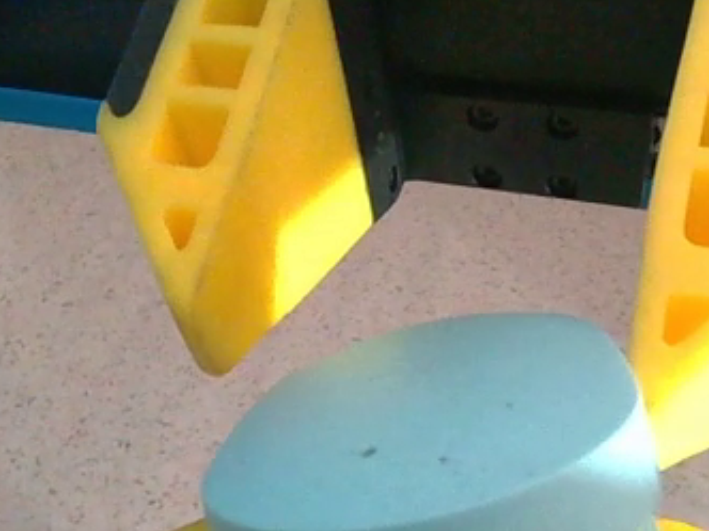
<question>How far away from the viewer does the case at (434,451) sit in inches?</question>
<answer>The case at (434,451) sits about 2.5 inches away.</answer>
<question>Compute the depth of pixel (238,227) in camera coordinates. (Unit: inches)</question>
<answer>4.5 inches from the camera.</answer>
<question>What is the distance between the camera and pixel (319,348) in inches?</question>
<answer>Depth: 20.7 inches.</answer>
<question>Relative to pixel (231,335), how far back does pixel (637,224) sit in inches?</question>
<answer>It's 20.6 inches deeper.</answer>
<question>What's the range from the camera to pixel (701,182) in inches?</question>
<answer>The depth is 3.7 inches.</answer>
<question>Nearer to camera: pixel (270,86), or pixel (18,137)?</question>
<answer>Pixel (270,86) sits closer.</answer>
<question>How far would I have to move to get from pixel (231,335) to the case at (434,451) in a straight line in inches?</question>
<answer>2.3 inches</answer>
